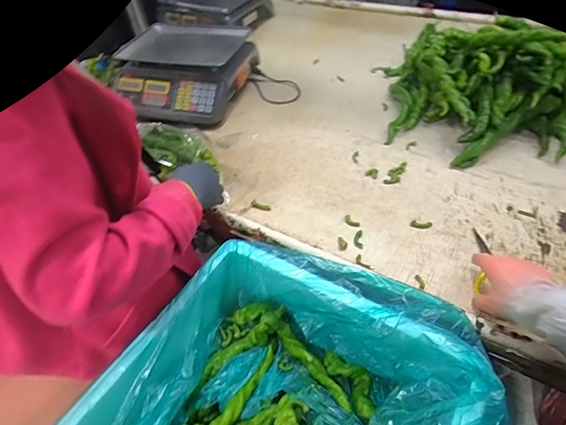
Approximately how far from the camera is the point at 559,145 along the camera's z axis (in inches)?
31.43

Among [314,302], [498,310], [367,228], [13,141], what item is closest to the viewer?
[13,141]

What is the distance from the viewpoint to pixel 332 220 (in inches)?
28.10

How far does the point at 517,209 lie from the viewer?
2.320 feet

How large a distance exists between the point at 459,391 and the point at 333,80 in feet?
3.128

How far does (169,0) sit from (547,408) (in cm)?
165.0

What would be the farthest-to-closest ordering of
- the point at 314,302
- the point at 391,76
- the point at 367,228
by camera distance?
the point at 391,76 → the point at 367,228 → the point at 314,302

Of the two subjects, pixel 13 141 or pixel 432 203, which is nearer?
pixel 13 141

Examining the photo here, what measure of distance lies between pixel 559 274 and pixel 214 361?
59.1 cm

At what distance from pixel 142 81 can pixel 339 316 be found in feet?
2.776

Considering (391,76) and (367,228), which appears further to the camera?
(391,76)

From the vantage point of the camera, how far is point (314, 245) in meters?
0.659

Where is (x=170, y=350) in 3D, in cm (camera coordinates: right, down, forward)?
(-17.2, 21.2, 55.7)

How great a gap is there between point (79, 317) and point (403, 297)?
438 mm

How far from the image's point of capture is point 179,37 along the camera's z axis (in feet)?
3.477

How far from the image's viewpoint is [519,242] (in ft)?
2.146

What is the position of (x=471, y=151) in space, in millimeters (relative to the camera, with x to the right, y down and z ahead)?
(430, -140, 827)

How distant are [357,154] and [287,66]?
473 millimetres

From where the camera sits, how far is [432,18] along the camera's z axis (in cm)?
135.2

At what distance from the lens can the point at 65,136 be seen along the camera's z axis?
15.51 inches

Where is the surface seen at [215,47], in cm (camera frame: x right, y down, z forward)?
(-19.6, -47.7, 104.7)

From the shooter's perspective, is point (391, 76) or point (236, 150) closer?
point (236, 150)

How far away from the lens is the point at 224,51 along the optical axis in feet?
3.415
